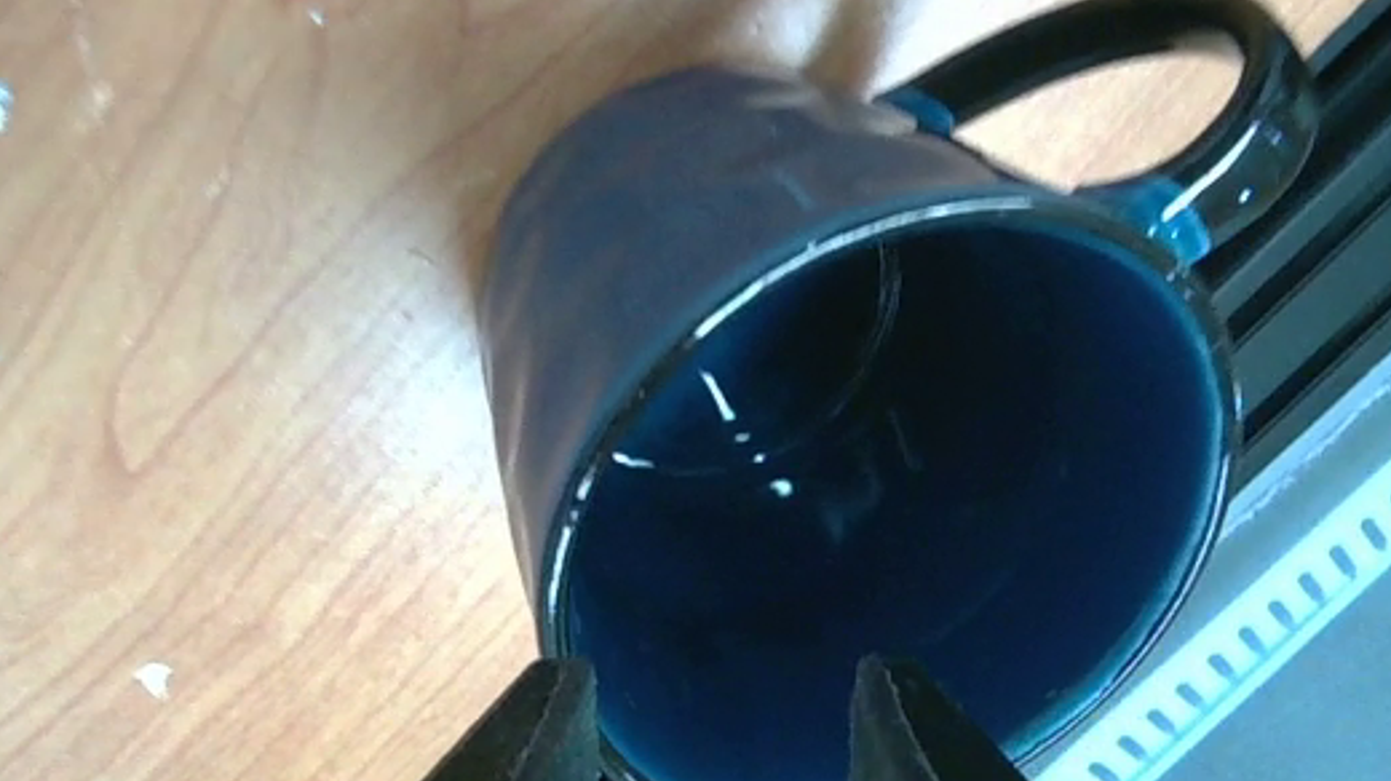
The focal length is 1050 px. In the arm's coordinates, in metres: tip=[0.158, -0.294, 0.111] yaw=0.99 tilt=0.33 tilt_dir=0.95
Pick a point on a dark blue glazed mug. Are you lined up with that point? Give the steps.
Dark blue glazed mug: pixel (841, 389)
Spot straight below the gripper: (527, 294)
Error right in the image: about 0.055 m
Error up in the image: about -0.022 m
Image right, in the arm's axes = (cos(yaw), sin(yaw)) = (cos(0.99), sin(0.99)) = (0.549, 0.836)
Image up, in the arm's axes = (-sin(yaw), cos(yaw)) = (-0.836, 0.549)
Move = error right * image right + error up * image up = 0.055 * (0.549, 0.836) + (-0.022) * (-0.836, 0.549) = (0.049, 0.034) m
Target = tip + move = (0.158, -0.294) + (0.049, 0.034) = (0.207, -0.260) m
Length of the move = sqrt(0.049^2 + 0.034^2) = 0.060 m
Lined up (within 0.02 m)? 0.060 >= 0.02, so no
